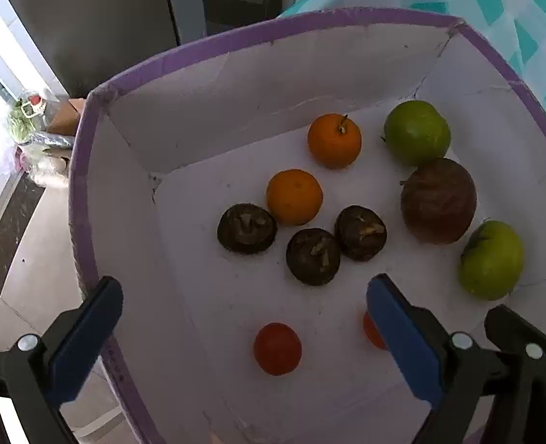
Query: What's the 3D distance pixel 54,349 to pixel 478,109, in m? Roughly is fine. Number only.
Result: 0.32
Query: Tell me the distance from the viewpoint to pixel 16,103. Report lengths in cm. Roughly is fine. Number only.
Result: 74
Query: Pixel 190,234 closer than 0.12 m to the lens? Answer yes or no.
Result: No
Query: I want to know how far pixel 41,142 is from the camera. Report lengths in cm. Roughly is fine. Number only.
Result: 74
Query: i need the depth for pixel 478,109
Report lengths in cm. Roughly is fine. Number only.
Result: 21
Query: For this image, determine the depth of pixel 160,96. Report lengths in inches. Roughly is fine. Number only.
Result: 6
